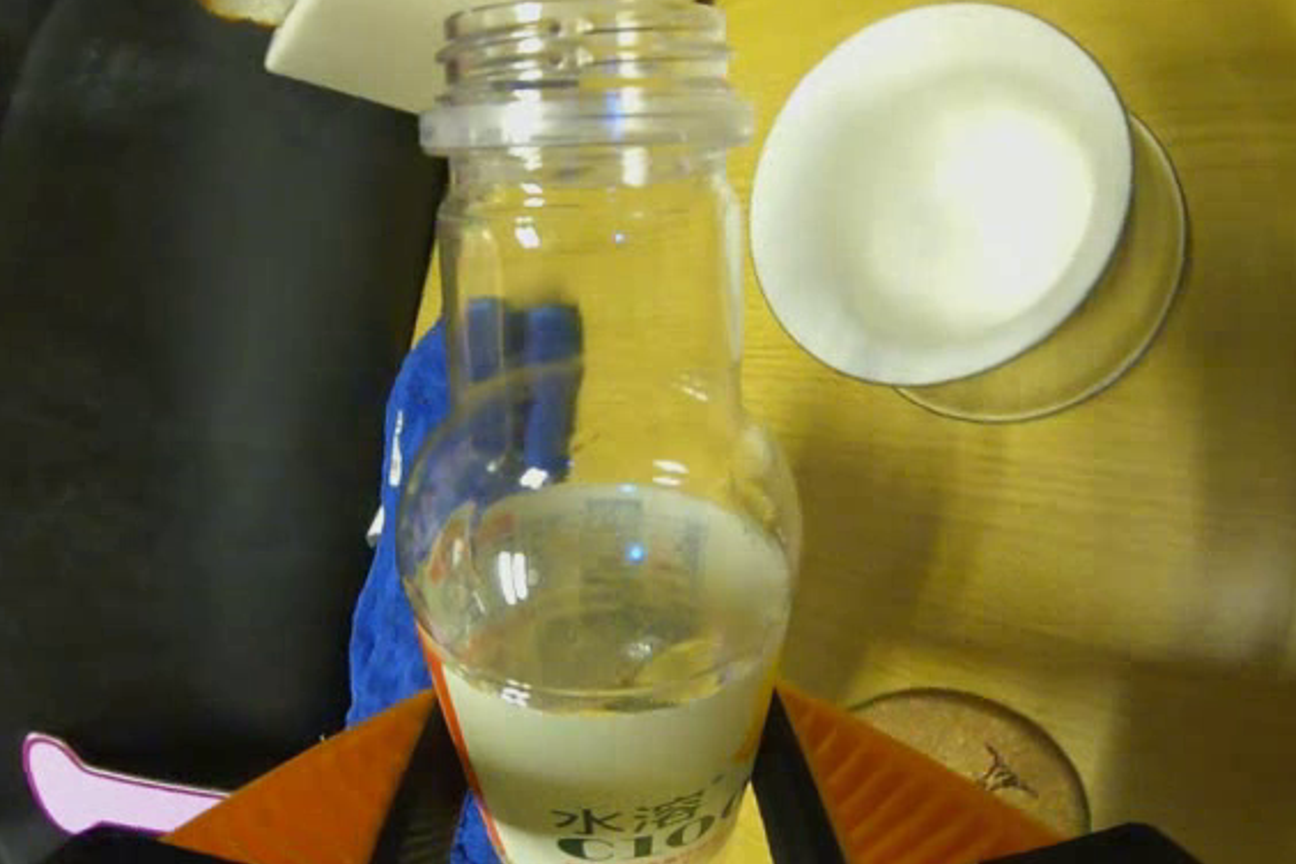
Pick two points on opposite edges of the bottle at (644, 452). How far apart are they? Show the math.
True size ≈ 4.7 cm
Edges: (421, 452), (775, 452)
Apparent size = 775 − 421 = 354 px
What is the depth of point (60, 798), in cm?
31.8
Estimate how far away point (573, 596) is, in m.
0.087
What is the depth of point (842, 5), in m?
0.227
